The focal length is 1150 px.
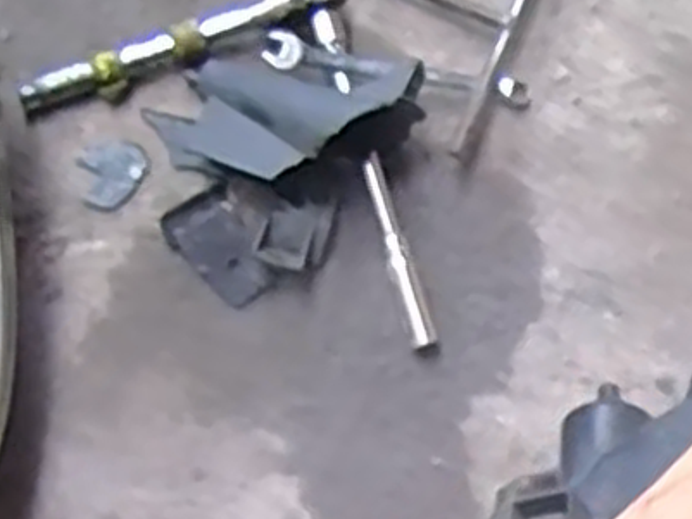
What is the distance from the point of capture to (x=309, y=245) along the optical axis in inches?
25.25

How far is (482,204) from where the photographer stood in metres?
0.662

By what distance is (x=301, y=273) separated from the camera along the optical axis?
0.638 m

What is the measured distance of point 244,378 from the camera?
24.98 inches

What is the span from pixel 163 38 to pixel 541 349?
0.908 ft

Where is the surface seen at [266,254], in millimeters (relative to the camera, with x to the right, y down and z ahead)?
(-43, -3, 626)

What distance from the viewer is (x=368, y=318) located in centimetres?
63.7

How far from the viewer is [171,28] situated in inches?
26.18

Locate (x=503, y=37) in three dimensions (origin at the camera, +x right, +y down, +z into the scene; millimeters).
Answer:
(93, -131, 674)

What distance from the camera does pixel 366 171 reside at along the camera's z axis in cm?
64.6

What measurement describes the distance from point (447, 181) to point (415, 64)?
7.5 centimetres

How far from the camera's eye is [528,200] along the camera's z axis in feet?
2.168

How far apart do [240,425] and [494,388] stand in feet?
0.460

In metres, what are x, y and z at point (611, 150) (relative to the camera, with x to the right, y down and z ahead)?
(0.155, -0.063, 0.666)

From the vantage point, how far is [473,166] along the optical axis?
26.20 inches

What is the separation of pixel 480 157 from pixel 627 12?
130 millimetres

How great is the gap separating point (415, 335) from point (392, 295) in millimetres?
25

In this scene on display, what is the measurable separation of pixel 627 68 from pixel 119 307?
12.85 inches
